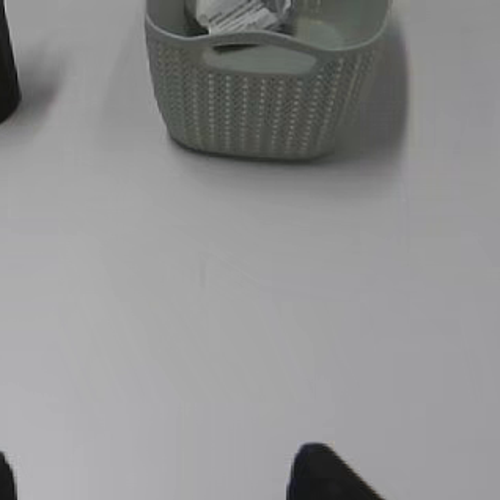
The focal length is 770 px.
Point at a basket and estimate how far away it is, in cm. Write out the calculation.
Position in the image: (264, 95)
Edge pixels: (153, 80), (370, 80)
Apparent span = 370 - 153 = 217 px
True span: about 13.3 cm
Depth = focal length * true span / apparent span = 770 * 13.3 / 217 = 47.2 cm
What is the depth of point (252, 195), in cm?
49.5
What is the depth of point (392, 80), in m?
0.561
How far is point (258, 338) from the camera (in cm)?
42.6
